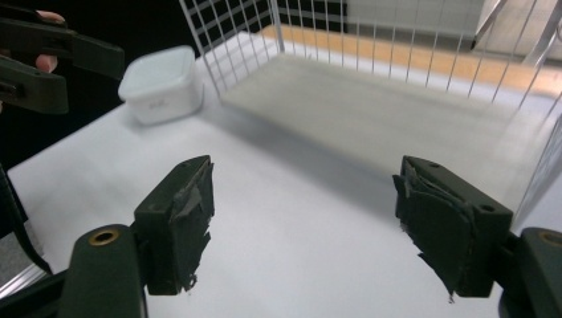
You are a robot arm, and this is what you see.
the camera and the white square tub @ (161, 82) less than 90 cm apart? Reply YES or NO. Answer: YES
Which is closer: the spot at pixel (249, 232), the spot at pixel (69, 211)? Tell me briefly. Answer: The spot at pixel (249, 232) is nearer the lens.
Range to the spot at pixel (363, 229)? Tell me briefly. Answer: 27.1 cm, roughly.
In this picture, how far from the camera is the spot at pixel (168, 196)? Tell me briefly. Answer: Estimated at 7.3 cm.
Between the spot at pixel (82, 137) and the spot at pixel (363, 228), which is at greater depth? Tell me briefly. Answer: The spot at pixel (82, 137) is further away.
